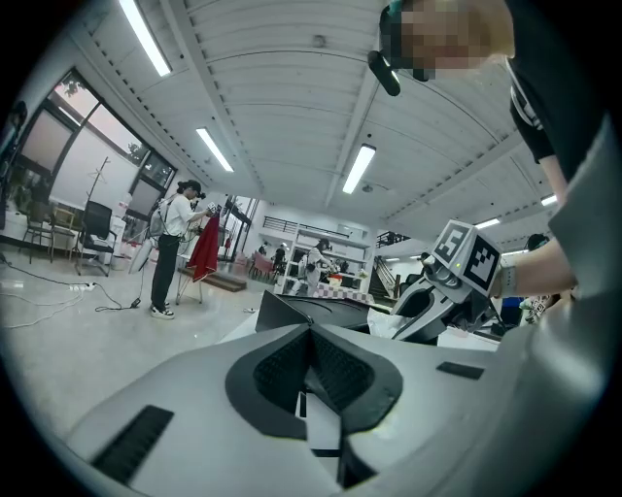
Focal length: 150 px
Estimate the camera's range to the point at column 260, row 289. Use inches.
150.7 in

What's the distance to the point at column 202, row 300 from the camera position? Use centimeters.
207.5 cm

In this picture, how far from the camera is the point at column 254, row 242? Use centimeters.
494.7 cm

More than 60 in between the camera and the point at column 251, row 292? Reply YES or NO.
YES

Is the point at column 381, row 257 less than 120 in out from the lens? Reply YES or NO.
NO

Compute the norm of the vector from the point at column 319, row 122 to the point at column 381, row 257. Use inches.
182.8 in

